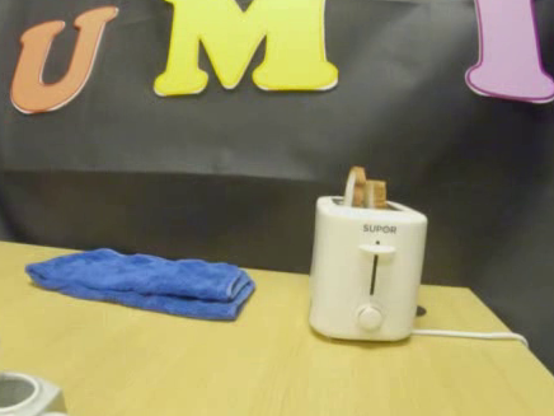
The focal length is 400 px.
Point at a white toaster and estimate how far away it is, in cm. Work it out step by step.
Position in the image: (366, 238)
Edge pixels: (311, 264), (420, 275)
Size in pixels = sqrt((420 - 311)^2 + (275 - 264)^2) = 110 px
Actual size: about 12.5 cm
Distance = focal length * actual size / size in pixels = 400 * 12.5 / 110 = 45.5 cm
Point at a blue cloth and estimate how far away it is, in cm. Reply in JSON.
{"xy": [197, 289], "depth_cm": 54.6}
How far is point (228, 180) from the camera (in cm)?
69.2
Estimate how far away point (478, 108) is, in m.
0.525
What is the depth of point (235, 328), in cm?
49.3
